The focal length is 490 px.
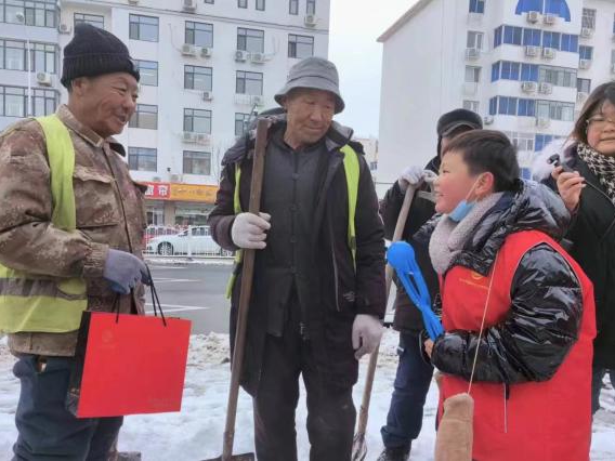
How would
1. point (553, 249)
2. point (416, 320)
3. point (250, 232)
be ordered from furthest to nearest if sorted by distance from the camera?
point (416, 320)
point (250, 232)
point (553, 249)

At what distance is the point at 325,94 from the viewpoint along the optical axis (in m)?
2.22

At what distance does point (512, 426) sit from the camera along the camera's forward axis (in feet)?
5.33

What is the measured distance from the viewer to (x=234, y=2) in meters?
30.7

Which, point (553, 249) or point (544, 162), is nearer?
point (553, 249)

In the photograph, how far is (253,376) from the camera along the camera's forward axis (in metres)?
2.30

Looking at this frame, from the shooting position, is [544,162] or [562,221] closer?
[562,221]

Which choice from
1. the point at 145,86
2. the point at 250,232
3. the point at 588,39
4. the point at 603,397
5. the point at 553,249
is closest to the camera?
the point at 553,249

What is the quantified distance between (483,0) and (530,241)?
3698cm

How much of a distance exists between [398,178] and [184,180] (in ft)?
95.2

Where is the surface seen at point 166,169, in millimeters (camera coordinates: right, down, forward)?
(-8729, -3777, 30055)

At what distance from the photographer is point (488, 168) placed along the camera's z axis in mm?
1715

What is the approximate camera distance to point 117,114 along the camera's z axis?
200cm

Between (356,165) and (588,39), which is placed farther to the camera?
(588,39)

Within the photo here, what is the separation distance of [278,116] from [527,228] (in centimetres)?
129

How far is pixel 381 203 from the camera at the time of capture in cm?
325

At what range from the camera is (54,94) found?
28.8 metres

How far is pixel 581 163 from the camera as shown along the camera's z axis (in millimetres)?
2151

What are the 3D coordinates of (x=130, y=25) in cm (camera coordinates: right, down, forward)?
(-1065, -1234, 2921)

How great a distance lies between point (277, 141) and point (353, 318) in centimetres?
91

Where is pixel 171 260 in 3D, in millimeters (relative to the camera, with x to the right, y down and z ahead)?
(-4786, 1048, 17140)

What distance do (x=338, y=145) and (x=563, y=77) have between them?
3697cm

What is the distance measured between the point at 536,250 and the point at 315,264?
0.98 meters
